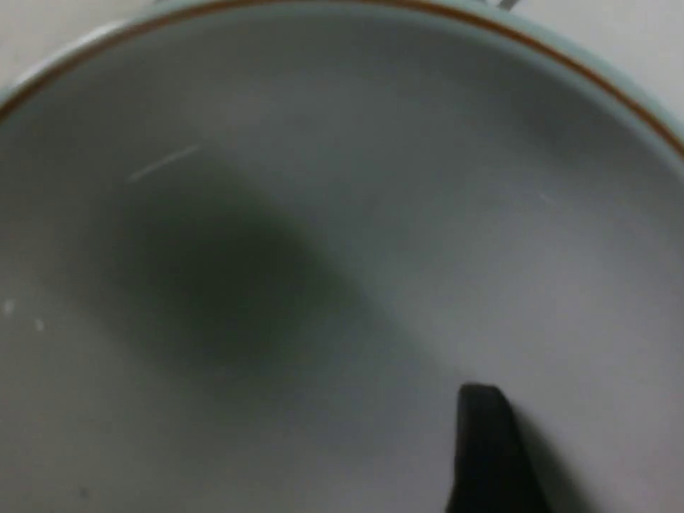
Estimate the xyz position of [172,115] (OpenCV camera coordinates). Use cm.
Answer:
(-3.3, -2.7, 12.8)

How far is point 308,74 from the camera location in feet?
0.409

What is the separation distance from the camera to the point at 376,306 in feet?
0.427

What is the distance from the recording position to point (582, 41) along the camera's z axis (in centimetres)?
13.3

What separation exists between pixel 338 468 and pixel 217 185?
0.062 m

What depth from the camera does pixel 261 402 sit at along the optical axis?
0.132m

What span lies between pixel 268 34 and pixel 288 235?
0.038m

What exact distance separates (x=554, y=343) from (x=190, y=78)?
0.088 meters

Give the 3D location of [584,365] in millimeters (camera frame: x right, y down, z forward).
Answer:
(49, 22, 128)

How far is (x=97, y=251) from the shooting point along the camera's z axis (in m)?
0.133

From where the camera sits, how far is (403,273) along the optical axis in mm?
130

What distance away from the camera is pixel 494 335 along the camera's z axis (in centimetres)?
12.9

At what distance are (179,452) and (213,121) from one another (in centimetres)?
6.7

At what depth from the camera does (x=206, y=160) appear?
0.426 feet

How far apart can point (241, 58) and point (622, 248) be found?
82 mm

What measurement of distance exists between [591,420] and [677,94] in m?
0.069

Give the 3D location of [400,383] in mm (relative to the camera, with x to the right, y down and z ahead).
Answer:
(12, 26, 130)

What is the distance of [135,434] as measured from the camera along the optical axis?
13.3 centimetres
